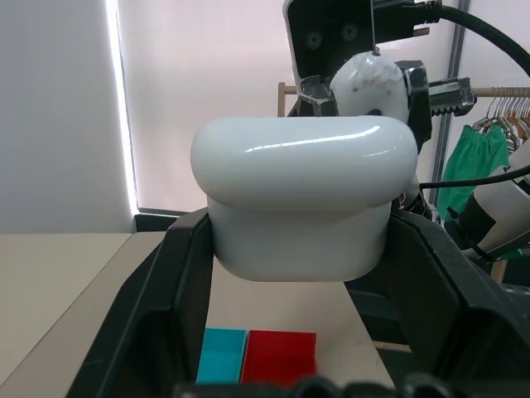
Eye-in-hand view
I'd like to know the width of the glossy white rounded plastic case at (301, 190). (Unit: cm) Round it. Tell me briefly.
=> Best guess: 5 cm.
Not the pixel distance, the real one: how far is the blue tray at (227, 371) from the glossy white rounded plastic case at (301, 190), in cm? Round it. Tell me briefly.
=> About 30 cm.
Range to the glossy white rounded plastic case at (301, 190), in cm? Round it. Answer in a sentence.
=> It's 7 cm away.
